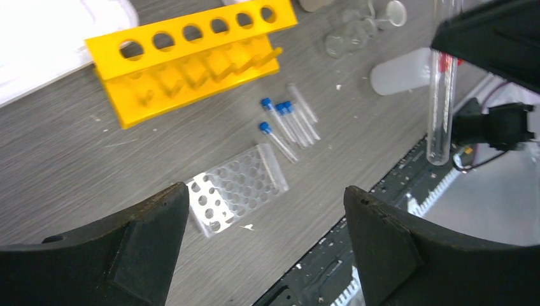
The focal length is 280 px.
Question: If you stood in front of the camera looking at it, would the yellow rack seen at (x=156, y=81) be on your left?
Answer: No

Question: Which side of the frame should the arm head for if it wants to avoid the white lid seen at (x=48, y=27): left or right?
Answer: Right

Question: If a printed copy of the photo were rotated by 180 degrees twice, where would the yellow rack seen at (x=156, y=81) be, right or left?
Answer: Left

